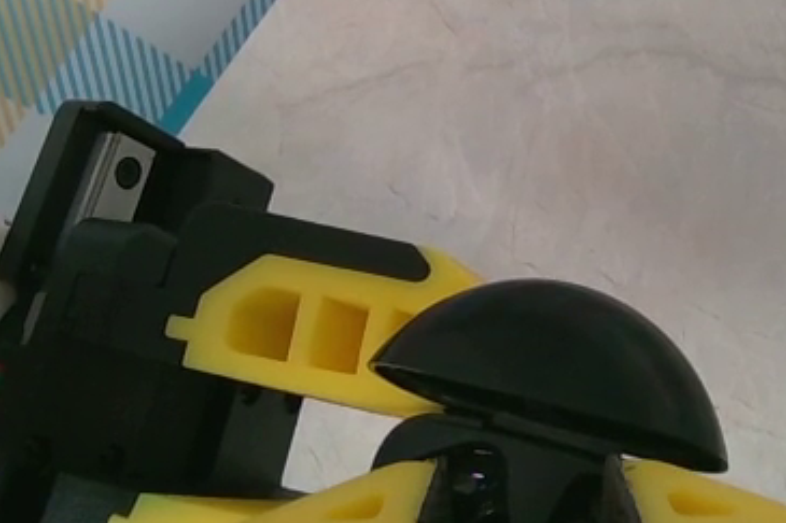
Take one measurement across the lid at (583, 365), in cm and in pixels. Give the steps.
Actual size ≈ 3.8 cm
Endpoints: (411, 320), (709, 398)
Size in the image = √((709 - 411)² + (398 - 320)²) = 308 px
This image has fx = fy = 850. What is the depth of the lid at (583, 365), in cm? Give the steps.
Distance = focal length · actual size / size in the image = 850 · 3.8 / 308 = 10.5 cm
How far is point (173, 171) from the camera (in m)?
0.16
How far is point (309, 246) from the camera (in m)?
0.13
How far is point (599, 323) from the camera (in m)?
0.10
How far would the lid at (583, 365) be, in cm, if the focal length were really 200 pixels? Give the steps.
Distance = focal length · actual size / size in the image = 200 · 3.8 / 308 = 2.5 cm
